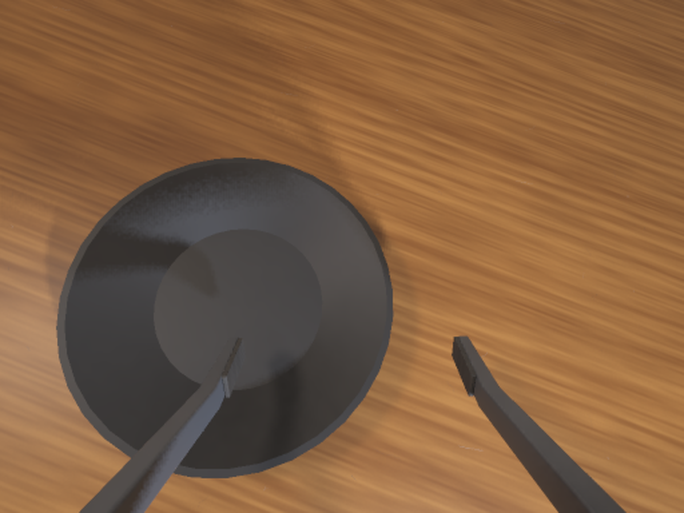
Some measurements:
Which object lies further away from the lens, the spot at (x=64, y=115) or the plate at (x=215, y=286)?

The spot at (x=64, y=115), it's more distant.

Would the spot at (x=420, y=417) be more than 7 centimetres from the camera in this shot?

yes

distance camera the spot at (x=16, y=350)
[cm] Roughly is fine.

I'd estimate 17 centimetres.

Estimate the distance from the camera to the spot at (x=505, y=478). [cm] Roughly is fine.

Close to 17 centimetres.

What's the range from the camera to the spot at (x=278, y=498)? [cm] Roughly is fine.

Depth: 16 centimetres.

distance from camera to the spot at (x=547, y=394)? [cm] Roughly is fine.

About 19 centimetres.

Need depth of the spot at (x=553, y=317) from the camera. [cm] Roughly is fine.

Looks like 20 centimetres.

Any idea how far the plate at (x=215, y=286) is from the spot at (x=547, y=394)? [cm] Roughly is fine.

I get 17 centimetres.

